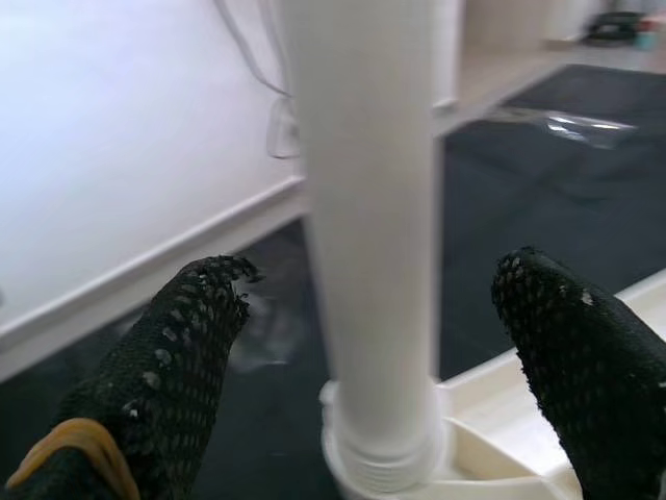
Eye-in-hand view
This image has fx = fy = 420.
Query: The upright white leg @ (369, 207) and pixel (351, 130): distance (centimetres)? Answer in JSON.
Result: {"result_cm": 2.3}
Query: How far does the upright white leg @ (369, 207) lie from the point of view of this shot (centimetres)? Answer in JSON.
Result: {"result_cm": 12.0}
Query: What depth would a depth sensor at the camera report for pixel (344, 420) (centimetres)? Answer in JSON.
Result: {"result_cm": 17.5}
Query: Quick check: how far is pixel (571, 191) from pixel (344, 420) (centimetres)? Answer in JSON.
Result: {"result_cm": 31.9}
